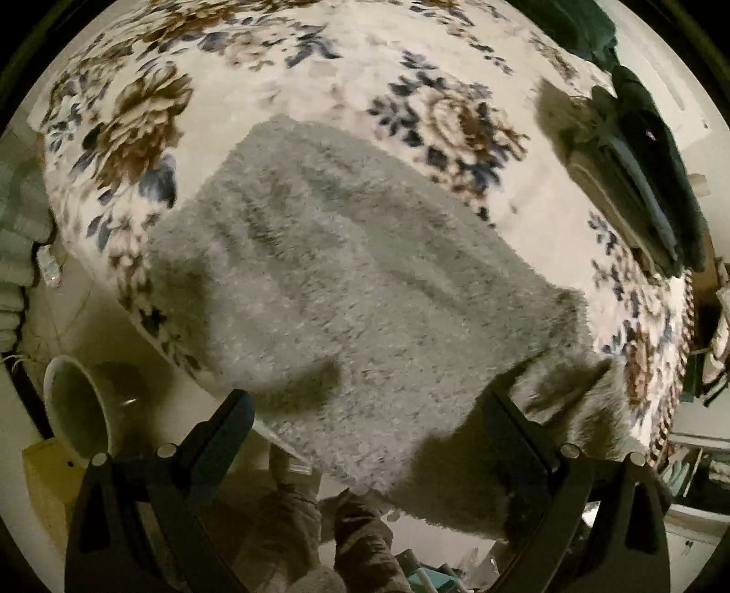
1. Give me the range from the camera to the grey fluffy pants at (347,292).
approx. 21.8 cm
2. Find which of the point at (355,308) and the point at (507,139) lies farther from the camera.
the point at (507,139)
3. what is distance of the floral bedspread at (274,91) to the camera
approx. 21.4 cm
4. Would you say the point at (441,370) sits under 30 cm away from the camera? (Y/N)
Y
5. What is the depth value of the point at (242,156)?
approx. 20.3 cm
6. How far is the grey fluffy pants at (347,292) to the floral bedspread at (274,91)?
approx. 23.1 cm
7. distance from camera to the point at (307,304)?
approx. 21.2 cm
